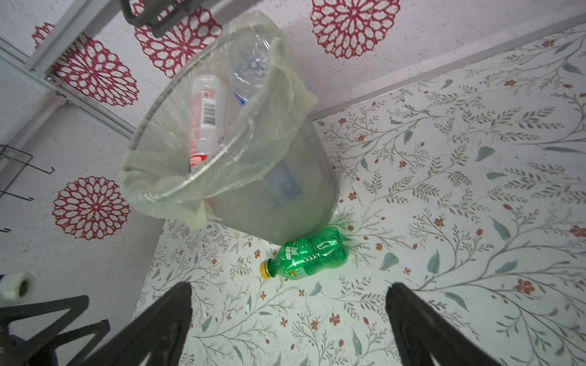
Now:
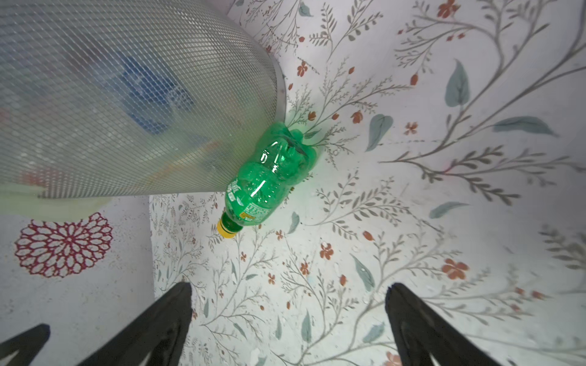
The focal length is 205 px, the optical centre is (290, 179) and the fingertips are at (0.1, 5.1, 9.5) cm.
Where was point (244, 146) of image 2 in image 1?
[304, 224]
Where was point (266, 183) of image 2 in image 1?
[315, 260]
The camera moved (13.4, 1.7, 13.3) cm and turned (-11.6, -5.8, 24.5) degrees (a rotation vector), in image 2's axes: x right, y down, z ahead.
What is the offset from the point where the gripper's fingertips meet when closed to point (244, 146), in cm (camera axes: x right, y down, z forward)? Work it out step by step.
In image 1: (304, 224)
Lens distortion: small
Corrected for the turn = (304, 224) rotated by (11.6, 5.8, -24.5) degrees = (333, 169)
Disparity in x = 333 - 244 = 89 px
Pixels from centre = 333 - 290 = 43 px
Depth = (focal length * move right - pixels from centre * move ahead) / disparity = (205 * 13.4 - 43 * 13.3) / 89 = (2747 - 571.9) / 89 = 2175.1 / 89 = 24.4 cm
Right of the camera: about -5.5 cm
Down from the camera: about -3.7 cm
Offset = (right, down, depth) - fingertips = (-5.5, -3.7, 24.4) - (0.1, 5.1, 9.5) = (-5.6, -8.8, 14.9) cm
Would the fingertips close on that exact spot? no
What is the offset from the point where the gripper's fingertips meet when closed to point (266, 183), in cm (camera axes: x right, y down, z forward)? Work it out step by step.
In image 1: (315, 260)
Lens distortion: small
Corrected for the turn = (315, 260) rotated by (11.6, 5.8, -24.5) degrees = (356, 196)
Disparity in x = 356 - 266 = 90 px
Pixels from centre = 356 - 290 = 66 px
Depth = (focal length * move right - pixels from centre * move ahead) / disparity = (205 * 13.4 - 66 * 13.3) / 90 = (2747 - 877.8) / 90 = 1869.2 / 90 = 20.8 cm
Right of the camera = (x - centre x) * depth / focal length = (266 - 290) * 20.8 / 205 = -2.4 cm
Down from the camera = (y - centre y) * depth / focal length = (183 - 179) * 20.8 / 205 = 0.4 cm
Offset = (right, down, depth) - fingertips = (-2.4, 0.4, 20.8) - (0.1, 5.1, 9.5) = (-2.5, -4.7, 11.3) cm
Would the fingertips close on that exact spot? no
